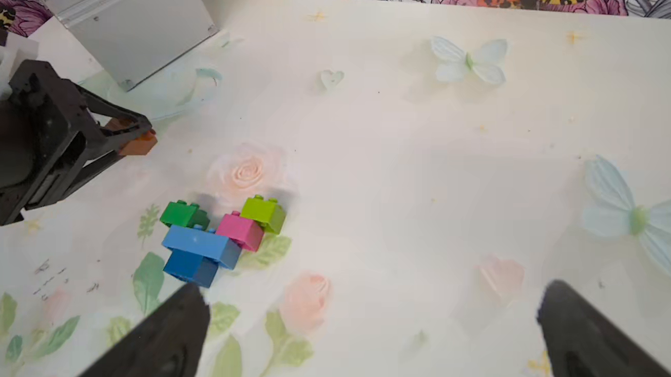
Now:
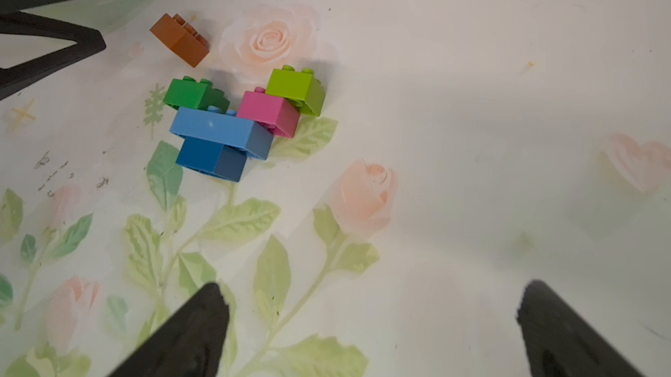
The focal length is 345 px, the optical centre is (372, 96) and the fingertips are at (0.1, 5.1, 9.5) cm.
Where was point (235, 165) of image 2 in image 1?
[209, 273]
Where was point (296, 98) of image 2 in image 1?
[263, 220]
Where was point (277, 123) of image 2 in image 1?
[246, 240]
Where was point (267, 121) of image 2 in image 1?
[238, 238]
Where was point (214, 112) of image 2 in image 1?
[198, 229]
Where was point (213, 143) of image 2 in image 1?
[195, 255]
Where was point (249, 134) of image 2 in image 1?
[224, 248]
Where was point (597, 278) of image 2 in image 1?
[469, 369]
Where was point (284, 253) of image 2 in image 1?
[239, 349]
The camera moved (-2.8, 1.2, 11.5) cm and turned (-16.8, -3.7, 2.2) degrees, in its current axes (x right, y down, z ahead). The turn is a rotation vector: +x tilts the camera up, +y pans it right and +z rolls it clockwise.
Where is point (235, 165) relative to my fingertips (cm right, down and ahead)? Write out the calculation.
Same point in image 1: (209, 273)
Lens distortion: small, but non-square pixels can throw off triangulation
Depth by eye ≈ 25.6 cm
Right of the camera ≈ -10.1 cm
Down from the camera ≈ 4.7 cm
Offset = (right, down, depth) − fingertips = (-10.1, 4.7, 25.6) − (0.1, 5.1, 9.5) = (-10.2, -0.4, 16.1) cm
If I closed now, would that point be between the fingertips? no
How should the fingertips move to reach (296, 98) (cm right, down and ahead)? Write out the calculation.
Same point in image 1: (263, 220)
Lens distortion: small, but non-square pixels can throw off triangulation
Depth by eye ≈ 24.3 cm
Right of the camera = (x − centre x) × depth ÷ focal length = (296 − 372) × 24.3 ÷ 345 = -5.4 cm
Down from the camera = (y − centre y) × depth ÷ focal length = (98 − 96) × 24.3 ÷ 345 = 0.1 cm
Offset = (right, down, depth) − fingertips = (-5.4, 0.1, 24.3) − (0.1, 5.1, 9.5) = (-5.5, -5.0, 14.8) cm
If I closed now, would that point be between the fingertips? no
